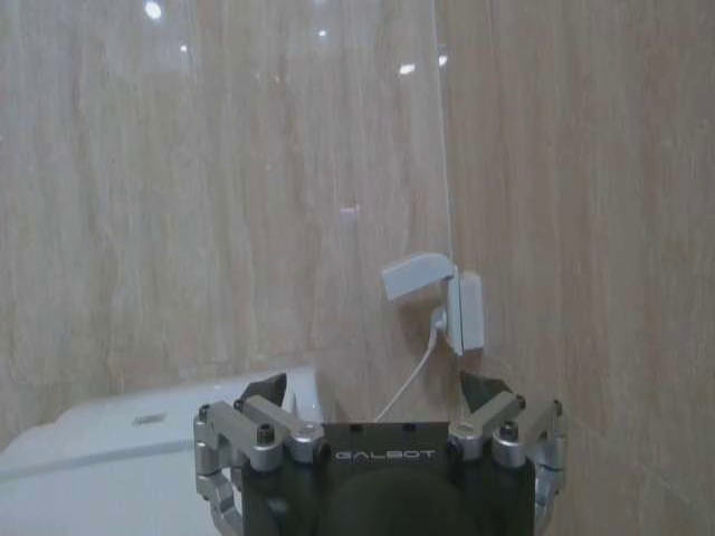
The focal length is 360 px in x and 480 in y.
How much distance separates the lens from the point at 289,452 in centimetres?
13.0

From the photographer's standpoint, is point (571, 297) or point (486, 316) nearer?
point (571, 297)

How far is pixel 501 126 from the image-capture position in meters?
0.479

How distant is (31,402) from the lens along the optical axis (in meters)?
0.719

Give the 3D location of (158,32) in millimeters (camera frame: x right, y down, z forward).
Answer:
(-410, -368, 733)

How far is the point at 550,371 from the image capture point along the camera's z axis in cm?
40.1

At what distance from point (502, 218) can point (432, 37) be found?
1.294 ft

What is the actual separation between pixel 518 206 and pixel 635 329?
200 millimetres

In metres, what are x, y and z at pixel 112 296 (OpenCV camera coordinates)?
(-0.497, 0.035, 0.725)

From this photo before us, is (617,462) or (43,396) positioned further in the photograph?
(43,396)

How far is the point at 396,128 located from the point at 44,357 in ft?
2.586

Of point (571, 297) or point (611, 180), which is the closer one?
point (611, 180)

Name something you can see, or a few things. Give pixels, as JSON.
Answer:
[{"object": "wall socket box", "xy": [441, 297]}]

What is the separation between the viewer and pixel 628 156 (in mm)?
263

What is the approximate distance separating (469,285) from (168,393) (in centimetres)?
48.2

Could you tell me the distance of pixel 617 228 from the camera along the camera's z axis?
0.918ft

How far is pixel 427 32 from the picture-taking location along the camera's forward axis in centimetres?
74.0

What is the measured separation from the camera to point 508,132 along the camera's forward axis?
0.455 m
